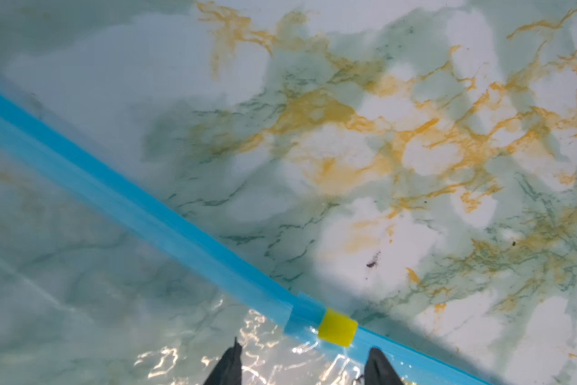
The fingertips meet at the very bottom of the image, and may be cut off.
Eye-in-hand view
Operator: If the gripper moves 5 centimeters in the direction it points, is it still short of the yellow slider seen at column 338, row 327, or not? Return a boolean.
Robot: false
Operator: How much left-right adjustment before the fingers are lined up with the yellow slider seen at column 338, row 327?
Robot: Just about 1.6 centimeters right.
